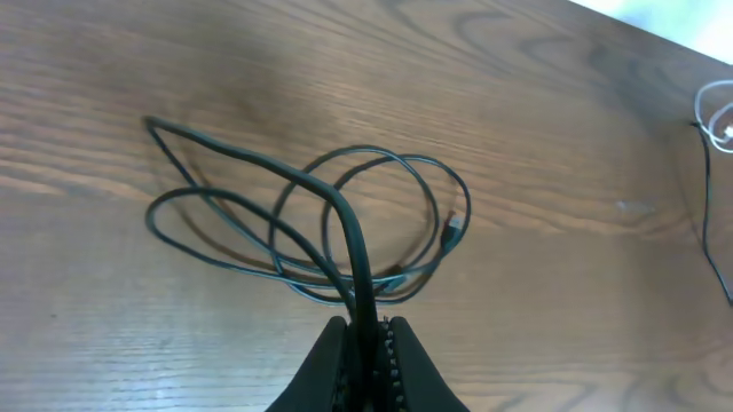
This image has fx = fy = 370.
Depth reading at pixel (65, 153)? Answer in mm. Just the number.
279
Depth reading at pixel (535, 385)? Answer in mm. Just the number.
405
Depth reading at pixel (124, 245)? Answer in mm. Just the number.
283
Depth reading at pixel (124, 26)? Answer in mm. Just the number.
310
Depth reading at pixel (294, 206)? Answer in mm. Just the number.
339
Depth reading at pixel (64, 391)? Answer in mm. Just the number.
255
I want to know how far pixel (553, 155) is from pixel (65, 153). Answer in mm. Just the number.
509
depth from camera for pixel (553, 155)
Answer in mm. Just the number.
478
